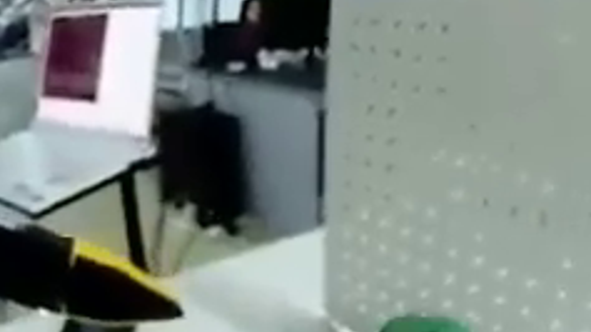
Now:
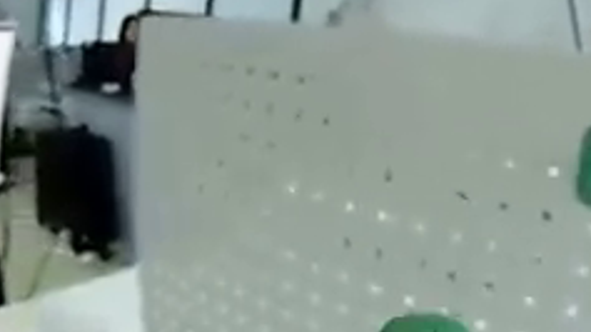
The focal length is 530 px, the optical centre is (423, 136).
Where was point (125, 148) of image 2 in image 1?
[255, 124]
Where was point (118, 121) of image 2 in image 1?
[246, 98]
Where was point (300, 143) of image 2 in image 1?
[531, 100]
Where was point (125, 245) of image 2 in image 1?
[255, 220]
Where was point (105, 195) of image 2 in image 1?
[234, 171]
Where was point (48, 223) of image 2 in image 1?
[173, 199]
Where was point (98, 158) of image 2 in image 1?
[226, 135]
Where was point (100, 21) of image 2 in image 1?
[216, 3]
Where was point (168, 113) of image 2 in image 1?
[371, 76]
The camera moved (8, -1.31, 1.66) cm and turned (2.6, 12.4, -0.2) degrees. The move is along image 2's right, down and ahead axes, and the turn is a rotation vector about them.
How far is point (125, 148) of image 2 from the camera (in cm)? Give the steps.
In image 1: (255, 124)
Lens distortion: too large to triangulate
Estimated depth ≈ 230.5 cm
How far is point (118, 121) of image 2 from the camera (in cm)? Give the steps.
In image 1: (246, 98)
Lens distortion: too large to triangulate
Estimated depth ≈ 231.2 cm
